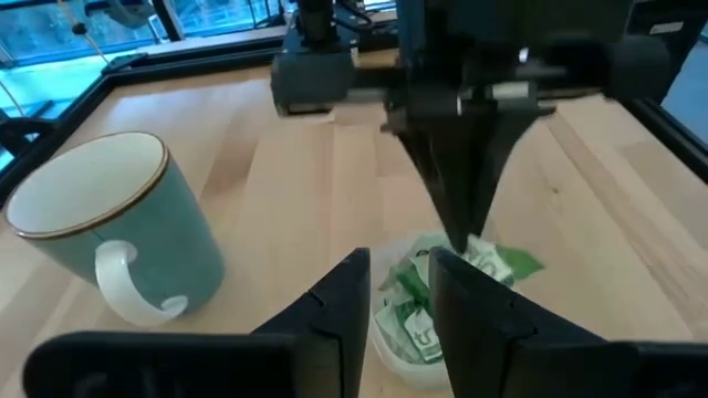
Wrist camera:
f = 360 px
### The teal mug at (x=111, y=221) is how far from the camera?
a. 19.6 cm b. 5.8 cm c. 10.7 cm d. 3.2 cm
a

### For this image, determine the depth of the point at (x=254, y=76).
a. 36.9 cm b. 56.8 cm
b

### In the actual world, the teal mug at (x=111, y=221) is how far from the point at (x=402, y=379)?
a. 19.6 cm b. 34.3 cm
a

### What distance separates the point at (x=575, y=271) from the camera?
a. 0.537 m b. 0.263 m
b

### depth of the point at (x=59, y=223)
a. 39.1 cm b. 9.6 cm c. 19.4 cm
c

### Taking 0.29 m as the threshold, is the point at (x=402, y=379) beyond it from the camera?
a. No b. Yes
a

